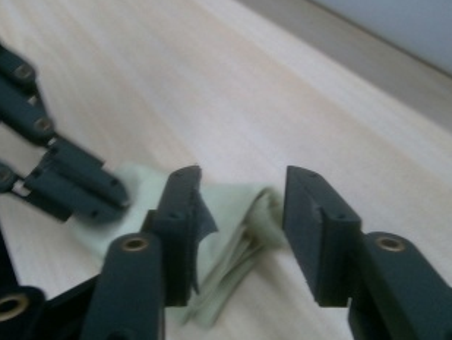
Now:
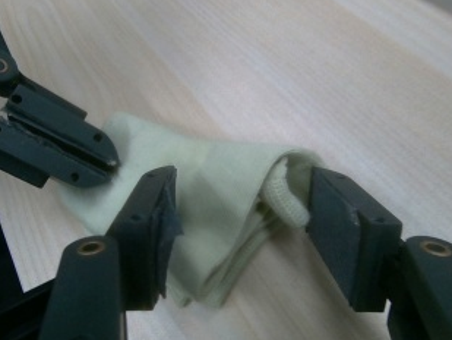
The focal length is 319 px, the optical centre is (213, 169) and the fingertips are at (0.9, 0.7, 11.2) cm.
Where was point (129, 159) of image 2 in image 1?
[138, 199]
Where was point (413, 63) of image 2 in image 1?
[362, 130]
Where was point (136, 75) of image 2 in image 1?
[140, 130]
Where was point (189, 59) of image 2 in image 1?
[185, 118]
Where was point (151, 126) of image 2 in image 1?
[155, 173]
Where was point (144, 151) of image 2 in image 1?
[150, 193]
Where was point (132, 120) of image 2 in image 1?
[140, 168]
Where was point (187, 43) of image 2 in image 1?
[184, 105]
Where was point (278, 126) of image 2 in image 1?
[258, 177]
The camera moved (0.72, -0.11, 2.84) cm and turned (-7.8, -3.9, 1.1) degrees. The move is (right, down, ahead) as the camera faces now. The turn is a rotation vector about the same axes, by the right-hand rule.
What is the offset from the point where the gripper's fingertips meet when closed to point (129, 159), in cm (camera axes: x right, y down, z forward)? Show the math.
Same point in image 1: (138, 199)
Lens distortion: small
With the camera's turn undone = (138, 199) rotated by (7.8, 3.9, -1.1) degrees = (161, 157)
Shift in x = 161 - 129 = 32 px
Pixels from centre = 161 - 213 = -52 px
Depth = (focal length · move right - pixels from centre · move ahead) / shift = (319 · 0.72 - (-52) · 2.84) / 32 = (229.68 - (-147.68)) / 32 = 377.36 / 32 = 11.8 cm
Right of the camera = (x - centre x) · depth / focal length = (129 - 213) · 11.8 / 319 = -3.1 cm
Down from the camera = (y - centre y) · depth / focal length = (159 - 169) · 11.8 / 319 = -0.4 cm
Offset = (right, down, depth) - fingertips = (-3.1, -0.4, 11.8) - (0.9, 0.7, 11.2) = (-4.0, -1.1, 0.6) cm
Between the fingers? maybe
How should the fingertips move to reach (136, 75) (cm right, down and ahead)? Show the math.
Same point in image 1: (140, 130)
Lens distortion: small
With the camera's turn undone = (140, 130) rotated by (7.8, 3.9, -1.1) degrees = (160, 87)
Shift in x = 160 - 136 = 24 px
Pixels from centre = 160 - 213 = -53 px
Depth = (focal length · move right - pixels from centre · move ahead) / shift = (319 · 0.72 - (-53) · 2.84) / 24 = (229.68 - (-150.52)) / 24 = 380.2 / 24 = 15.8 cm
Right of the camera = (x - centre x) · depth / focal length = (136 - 213) · 15.8 / 319 = -3.8 cm
Down from the camera = (y - centre y) · depth / focal length = (75 - 169) · 15.8 / 319 = -4.7 cm
Offset = (right, down, depth) - fingertips = (-3.8, -4.7, 15.8) - (0.9, 0.7, 11.2) = (-4.7, -5.4, 4.6) cm
Between the fingers? no
